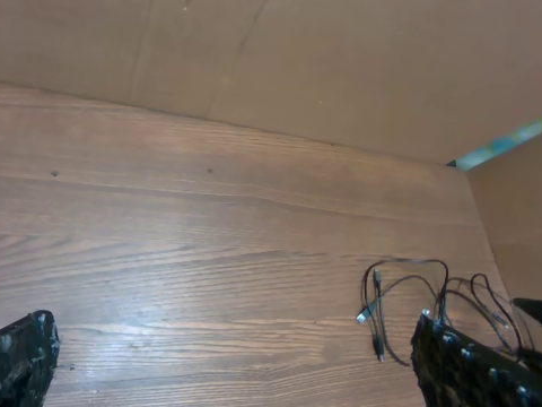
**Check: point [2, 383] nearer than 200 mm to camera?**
yep

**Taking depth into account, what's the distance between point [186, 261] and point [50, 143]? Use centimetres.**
28.7 cm

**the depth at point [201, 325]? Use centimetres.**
55.6 cm

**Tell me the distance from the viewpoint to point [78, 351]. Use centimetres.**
46.6 cm

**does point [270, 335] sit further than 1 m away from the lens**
nope

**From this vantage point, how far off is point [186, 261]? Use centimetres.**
58.3 cm

